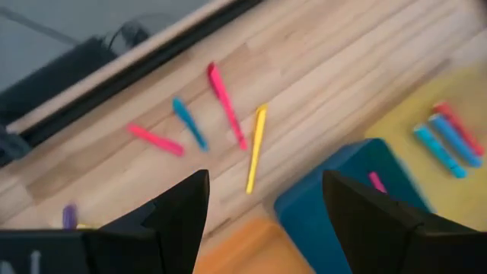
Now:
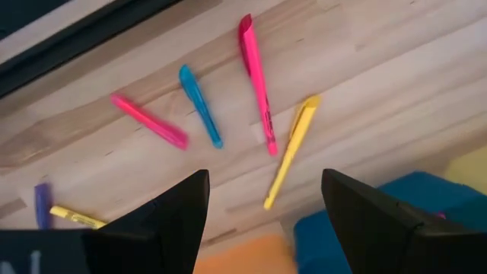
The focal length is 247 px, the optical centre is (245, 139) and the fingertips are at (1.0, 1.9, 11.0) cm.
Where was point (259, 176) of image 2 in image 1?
[238, 168]
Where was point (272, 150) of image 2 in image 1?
[243, 146]
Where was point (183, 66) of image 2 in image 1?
[175, 99]
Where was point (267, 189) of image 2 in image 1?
[246, 177]
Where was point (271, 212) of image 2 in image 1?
[253, 196]
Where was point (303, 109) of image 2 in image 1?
[258, 114]
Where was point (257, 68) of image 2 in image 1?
[224, 92]
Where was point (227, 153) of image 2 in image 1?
[212, 154]
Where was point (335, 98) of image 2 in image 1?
[278, 104]
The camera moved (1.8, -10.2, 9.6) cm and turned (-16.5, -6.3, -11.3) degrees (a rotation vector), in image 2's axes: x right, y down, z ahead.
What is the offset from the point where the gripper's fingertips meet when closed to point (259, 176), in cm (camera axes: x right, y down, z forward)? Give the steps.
In image 1: (238, 168)
Lens distortion: small
Corrected for the turn = (238, 168) rotated by (16.5, 6.3, 11.3) degrees = (267, 97)
Shift in y = 97 - 176 = -79 px
Pixels from centre = 97 - 139 = -42 px
Depth = (focal length × move down - pixels from centre × move ahead) / shift = (247 × (-10.2) - (-42) × 9.6) / (-79) = (-2519.4 - (-403.2)) / (-79) = -2116.2 / (-79) = 26.8 cm
Right of the camera = (x - centre x) × depth / focal length = (259 - 245) × 26.8 / 247 = 1.5 cm
Down from the camera = (y - centre y) × depth / focal length = (176 - 139) × 26.8 / 247 = 4.0 cm
From the fingertips = (right, down, depth) - fingertips = (1.5, 4.0, 26.8) - (1.0, 1.9, 11.0) = (0.5, 2.1, 15.8) cm
Would closing now pinch that exact spot? no
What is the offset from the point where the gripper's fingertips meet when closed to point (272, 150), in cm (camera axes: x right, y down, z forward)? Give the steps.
In image 1: (243, 146)
Lens distortion: small
Corrected for the turn = (243, 146) rotated by (16.5, 6.3, 11.3) degrees = (277, 76)
Shift in y = 76 - 150 = -74 px
Pixels from centre = 76 - 139 = -63 px
Depth = (focal length × move down - pixels from centre × move ahead) / shift = (247 × (-10.2) - (-63) × 9.6) / (-74) = (-2519.4 - (-604.8)) / (-74) = -1914.6 / (-74) = 25.9 cm
Right of the camera = (x - centre x) × depth / focal length = (272 - 245) × 25.9 / 247 = 2.8 cm
Down from the camera = (y - centre y) × depth / focal length = (150 - 139) × 25.9 / 247 = 1.2 cm
From the fingertips = (right, down, depth) - fingertips = (2.8, 1.2, 25.9) - (1.0, 1.9, 11.0) = (1.8, -0.7, 14.9) cm
Would closing now pinch that exact spot? no
